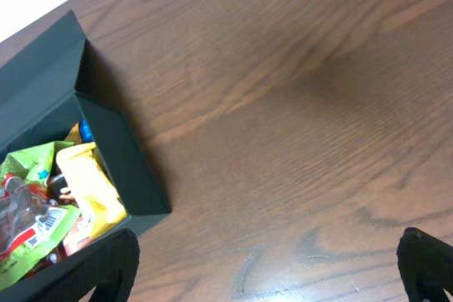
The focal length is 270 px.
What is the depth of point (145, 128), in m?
0.396
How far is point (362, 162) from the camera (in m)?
0.316
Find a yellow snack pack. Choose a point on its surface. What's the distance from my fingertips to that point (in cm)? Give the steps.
Where the fingertips would meet: at (263, 249), depth ≈ 9.5 cm
Yellow snack pack: at (94, 192), depth ≈ 30.8 cm
Forward = object depth − fingertip depth = 30.8 − 9.5 = 21.3 cm
Right of the fingertips ≈ -19.4 cm
Down from the fingertips ≈ 1.4 cm
Total distance = √(forward² + right² + down²) = √(21.3² + (-19.4)² + 1.4²) = 28.8 cm
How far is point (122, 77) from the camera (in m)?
0.424
